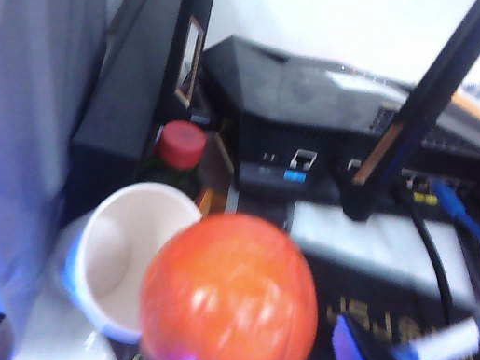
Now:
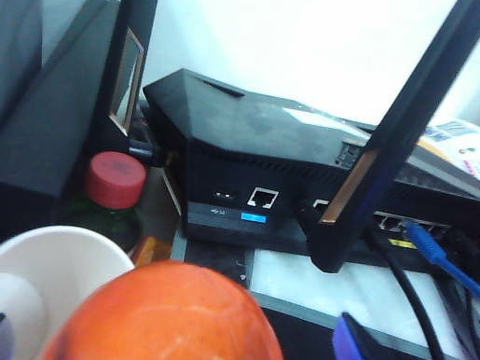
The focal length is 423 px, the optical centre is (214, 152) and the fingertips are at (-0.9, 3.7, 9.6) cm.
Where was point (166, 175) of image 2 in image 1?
[221, 138]
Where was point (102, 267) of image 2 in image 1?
[175, 214]
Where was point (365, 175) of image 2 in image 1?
[392, 144]
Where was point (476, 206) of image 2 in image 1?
out of view
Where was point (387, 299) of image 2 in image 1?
[408, 245]
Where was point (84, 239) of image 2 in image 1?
[162, 193]
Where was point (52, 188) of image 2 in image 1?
[133, 153]
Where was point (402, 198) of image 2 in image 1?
[430, 158]
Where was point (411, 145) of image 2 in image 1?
[434, 118]
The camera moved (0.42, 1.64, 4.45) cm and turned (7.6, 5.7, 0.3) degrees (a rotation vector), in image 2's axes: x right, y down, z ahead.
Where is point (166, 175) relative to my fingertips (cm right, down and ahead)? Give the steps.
Same point in image 1: (221, 138)
Lens distortion: small
With the camera's turn undone = (221, 138) rotated by (-7.6, -5.7, -0.3) degrees = (179, 194)
Shift in y = 194 - 175 = 19 px
Pixels from centre = 194 - 152 = 42 px
Depth = (focal length * move down - pixels from centre * move ahead) / shift = (423 * 1.64 - 42 * 4.45) / 19 = (693.72 - 186.9) / 19 = 506.82 / 19 = 26.7 cm
Right of the camera = (x - centre x) * depth / focal length = (166 - 214) * 26.7 / 423 = -3.0 cm
Down from the camera = (y - centre y) * depth / focal length = (175 - 152) * 26.7 / 423 = 1.5 cm
From the fingertips = (right, down, depth) - fingertips = (-3.0, 1.5, 26.7) - (-0.9, 3.7, 9.6) = (-2.1, -2.2, 17.1) cm
Between the fingers? no
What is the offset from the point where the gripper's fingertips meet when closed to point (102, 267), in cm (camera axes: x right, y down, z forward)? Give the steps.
Same point in image 1: (175, 214)
Lens distortion: small
With the camera's turn undone = (175, 214) rotated by (-7.6, -5.7, -0.3) degrees = (131, 275)
Shift in x = 131 - 102 = 29 px
Pixels from centre = 131 - 214 = -83 px
Depth = (focal length * move right - pixels from centre * move ahead) / shift = (423 * 0.42 - (-83) * 4.45) / 29 = (177.66 - (-369.35)) / 29 = 547.01 / 29 = 18.9 cm
Right of the camera = (x - centre x) * depth / focal length = (102 - 214) * 18.9 / 423 = -5.0 cm
Down from the camera = (y - centre y) * depth / focal length = (267 - 152) * 18.9 / 423 = 5.1 cm
From the fingertips = (right, down, depth) - fingertips = (-5.0, 5.1, 18.9) - (-0.9, 3.7, 9.6) = (-4.1, 1.4, 9.3) cm
Between the fingers? no
